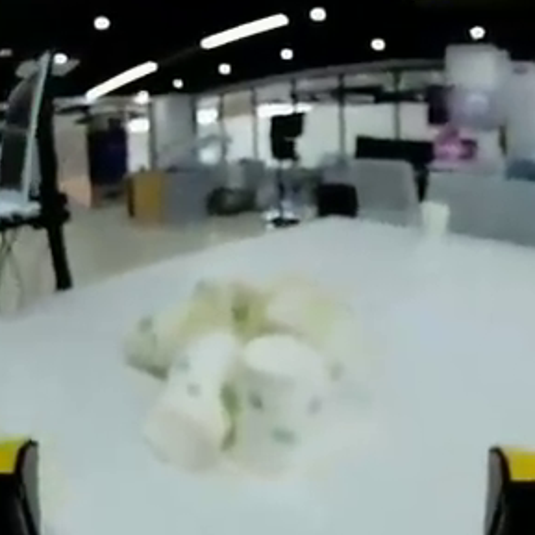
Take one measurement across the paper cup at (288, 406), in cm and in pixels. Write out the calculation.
Physical size: about 5.8 cm
Endpoints: (234, 396), (323, 413)
Apparent size = sqrt((323 - 234)^2 + (413 - 396)^2) = 91 px
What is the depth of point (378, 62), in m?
4.59
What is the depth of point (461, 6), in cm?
324.1
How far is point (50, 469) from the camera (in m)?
0.24
